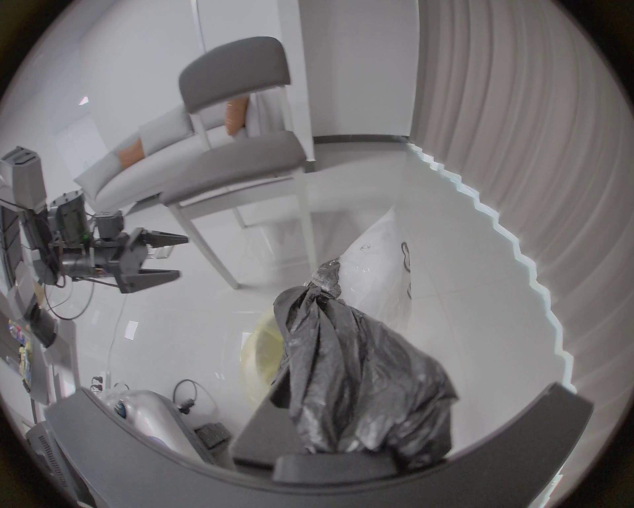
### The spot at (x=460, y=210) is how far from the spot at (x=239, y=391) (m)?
1.396 m

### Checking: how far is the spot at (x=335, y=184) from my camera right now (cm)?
109.7 cm

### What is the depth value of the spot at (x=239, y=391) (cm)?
41.9 cm

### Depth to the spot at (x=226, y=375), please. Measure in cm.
44.8 cm

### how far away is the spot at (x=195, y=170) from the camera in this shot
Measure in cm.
37.5 cm

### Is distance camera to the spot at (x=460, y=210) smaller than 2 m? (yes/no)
Yes

